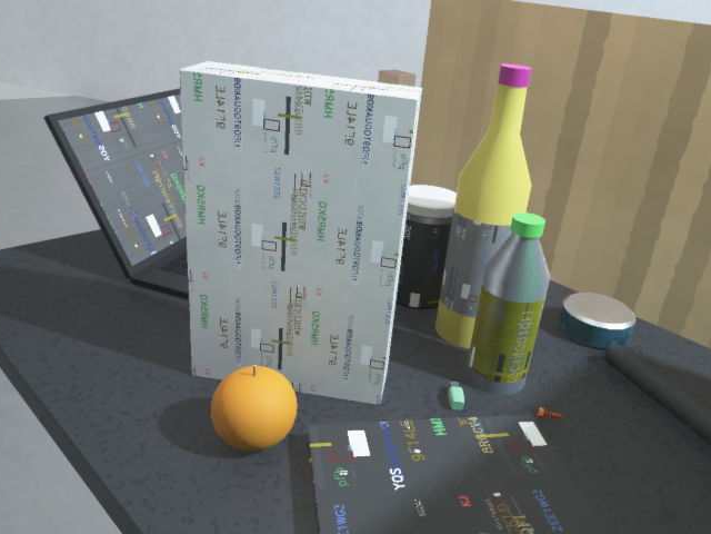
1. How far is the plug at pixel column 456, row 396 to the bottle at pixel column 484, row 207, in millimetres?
about 190 millimetres
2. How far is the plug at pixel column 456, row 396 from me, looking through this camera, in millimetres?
about 582 millimetres
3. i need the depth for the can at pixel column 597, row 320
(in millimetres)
about 693 millimetres
